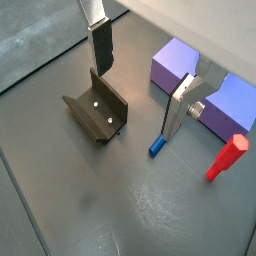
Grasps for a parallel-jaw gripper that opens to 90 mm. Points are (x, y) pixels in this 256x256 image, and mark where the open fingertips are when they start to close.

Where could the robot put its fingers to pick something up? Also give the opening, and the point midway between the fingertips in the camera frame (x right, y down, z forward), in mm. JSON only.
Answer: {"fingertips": [[217, 141], [242, 169]], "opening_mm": 45, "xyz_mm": [166, 32, 246]}

